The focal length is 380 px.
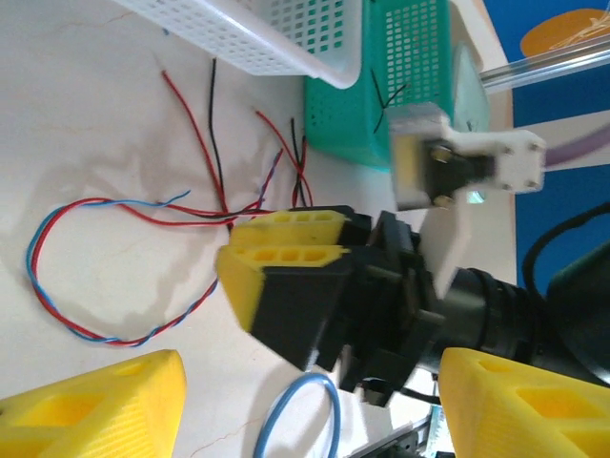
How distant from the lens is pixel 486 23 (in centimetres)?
71.8

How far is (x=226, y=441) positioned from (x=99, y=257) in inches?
7.91

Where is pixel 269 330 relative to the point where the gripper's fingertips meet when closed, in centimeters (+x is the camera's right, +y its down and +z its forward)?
(-1.8, 1.2, 7.8)

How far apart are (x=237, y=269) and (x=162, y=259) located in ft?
0.488

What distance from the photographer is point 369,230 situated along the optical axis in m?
0.202

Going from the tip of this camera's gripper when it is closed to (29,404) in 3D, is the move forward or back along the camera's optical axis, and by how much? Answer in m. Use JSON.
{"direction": "back", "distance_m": 0.026}

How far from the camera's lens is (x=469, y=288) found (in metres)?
0.181

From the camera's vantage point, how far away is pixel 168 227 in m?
0.303

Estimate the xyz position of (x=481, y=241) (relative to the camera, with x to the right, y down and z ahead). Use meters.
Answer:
(0.393, 0.030, 0.832)

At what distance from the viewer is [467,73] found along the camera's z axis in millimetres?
695

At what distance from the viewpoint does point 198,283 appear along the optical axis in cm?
32.2

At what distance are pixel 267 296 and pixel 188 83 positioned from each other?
0.238m

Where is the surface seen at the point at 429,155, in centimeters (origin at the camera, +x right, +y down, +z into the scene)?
(4.8, -2.8, 14.5)

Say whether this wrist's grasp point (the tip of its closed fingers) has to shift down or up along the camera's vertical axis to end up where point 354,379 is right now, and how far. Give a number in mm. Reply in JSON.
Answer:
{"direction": "down", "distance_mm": 35}

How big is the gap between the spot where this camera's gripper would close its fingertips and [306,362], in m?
0.087

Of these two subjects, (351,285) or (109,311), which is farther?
(109,311)

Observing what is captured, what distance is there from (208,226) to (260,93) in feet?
0.519

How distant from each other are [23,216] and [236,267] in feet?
0.501

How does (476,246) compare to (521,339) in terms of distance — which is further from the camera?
(476,246)

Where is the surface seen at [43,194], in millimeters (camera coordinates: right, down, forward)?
(-167, -22, 236)

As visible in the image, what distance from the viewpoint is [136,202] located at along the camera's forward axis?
0.281 meters

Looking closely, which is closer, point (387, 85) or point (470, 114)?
point (387, 85)

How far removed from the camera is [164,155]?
0.303 m

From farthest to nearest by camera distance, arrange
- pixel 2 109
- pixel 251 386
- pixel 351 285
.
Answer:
pixel 251 386 > pixel 2 109 > pixel 351 285

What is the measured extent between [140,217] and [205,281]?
79mm

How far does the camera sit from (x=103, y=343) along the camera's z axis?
0.259 meters

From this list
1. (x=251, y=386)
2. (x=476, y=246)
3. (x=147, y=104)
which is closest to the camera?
(x=147, y=104)
